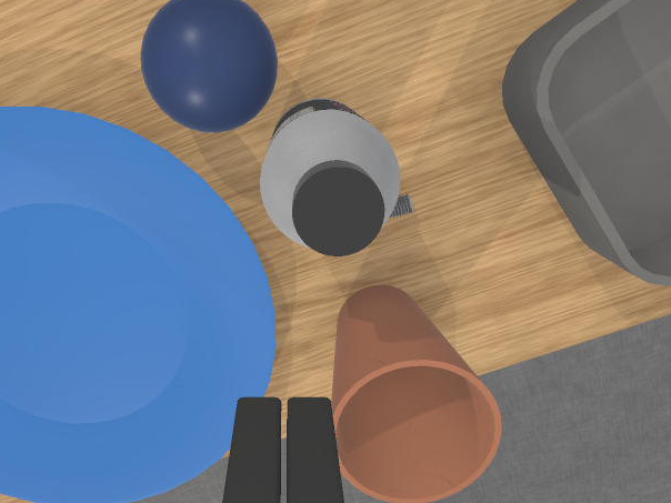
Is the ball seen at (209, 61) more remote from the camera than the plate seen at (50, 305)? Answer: no
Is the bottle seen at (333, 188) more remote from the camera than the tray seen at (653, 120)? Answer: no
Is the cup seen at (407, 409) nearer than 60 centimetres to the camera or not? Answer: yes
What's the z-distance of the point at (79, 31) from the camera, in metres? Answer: 0.281 metres
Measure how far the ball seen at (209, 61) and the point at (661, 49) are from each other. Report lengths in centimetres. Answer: 24.7 centimetres
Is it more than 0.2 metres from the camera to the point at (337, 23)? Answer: yes
